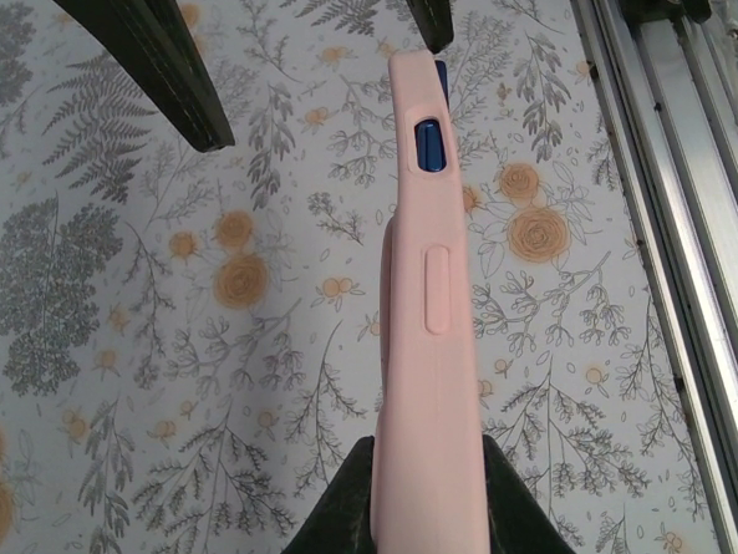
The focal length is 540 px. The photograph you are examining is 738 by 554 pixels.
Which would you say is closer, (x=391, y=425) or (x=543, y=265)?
(x=391, y=425)

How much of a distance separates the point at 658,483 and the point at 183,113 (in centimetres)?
29.7

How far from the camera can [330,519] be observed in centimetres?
6.5

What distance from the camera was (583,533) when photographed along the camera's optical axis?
0.936 ft

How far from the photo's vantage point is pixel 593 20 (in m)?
0.39

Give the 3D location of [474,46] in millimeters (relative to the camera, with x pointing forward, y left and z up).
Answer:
(401, -81, 175)

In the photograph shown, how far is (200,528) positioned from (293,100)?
0.995ft

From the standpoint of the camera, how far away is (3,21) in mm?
517

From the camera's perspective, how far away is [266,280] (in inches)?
14.77

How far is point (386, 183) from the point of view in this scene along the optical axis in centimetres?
38.0

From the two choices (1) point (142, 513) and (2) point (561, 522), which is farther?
(1) point (142, 513)

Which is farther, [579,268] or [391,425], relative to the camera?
[579,268]

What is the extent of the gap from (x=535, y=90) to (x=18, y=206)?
0.41 m

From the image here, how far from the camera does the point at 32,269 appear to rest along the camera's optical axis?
0.42m

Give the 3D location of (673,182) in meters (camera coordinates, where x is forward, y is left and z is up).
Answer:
(0.334, -0.199, 0.062)

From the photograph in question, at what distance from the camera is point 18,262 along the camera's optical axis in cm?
42.5

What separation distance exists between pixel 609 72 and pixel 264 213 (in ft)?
0.88

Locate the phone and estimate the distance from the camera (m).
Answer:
(429, 145), 0.108 m
